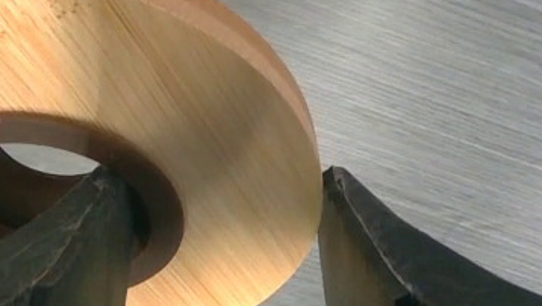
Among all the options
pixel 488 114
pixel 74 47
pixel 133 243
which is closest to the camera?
pixel 74 47

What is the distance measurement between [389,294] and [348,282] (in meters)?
0.028

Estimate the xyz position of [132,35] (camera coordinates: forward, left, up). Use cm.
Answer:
(10.5, 2.3, 1.9)

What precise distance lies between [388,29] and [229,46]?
0.175 metres

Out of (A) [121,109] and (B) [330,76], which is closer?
(A) [121,109]

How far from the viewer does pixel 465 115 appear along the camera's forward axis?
289 mm

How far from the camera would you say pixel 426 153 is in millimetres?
299

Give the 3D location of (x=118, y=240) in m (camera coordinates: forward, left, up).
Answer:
(0.123, 0.028, -0.016)

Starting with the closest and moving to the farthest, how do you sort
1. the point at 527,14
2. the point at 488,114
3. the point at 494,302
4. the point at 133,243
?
the point at 494,302 → the point at 133,243 → the point at 527,14 → the point at 488,114

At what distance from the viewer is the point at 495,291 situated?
78 millimetres

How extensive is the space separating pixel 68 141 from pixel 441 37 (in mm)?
191

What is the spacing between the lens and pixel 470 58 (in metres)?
0.275

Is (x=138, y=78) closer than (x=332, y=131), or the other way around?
(x=138, y=78)

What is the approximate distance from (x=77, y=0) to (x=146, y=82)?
1.9cm

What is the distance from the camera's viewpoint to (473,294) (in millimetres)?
76

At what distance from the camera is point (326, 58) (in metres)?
0.278

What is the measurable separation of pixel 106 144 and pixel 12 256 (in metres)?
0.037

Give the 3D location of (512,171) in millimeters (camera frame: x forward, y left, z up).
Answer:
(302, -109, -8)

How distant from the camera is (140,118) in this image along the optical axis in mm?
117

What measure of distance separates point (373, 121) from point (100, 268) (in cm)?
20.2

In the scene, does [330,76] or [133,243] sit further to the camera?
[330,76]

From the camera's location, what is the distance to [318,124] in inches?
11.56

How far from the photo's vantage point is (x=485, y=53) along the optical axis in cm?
27.4
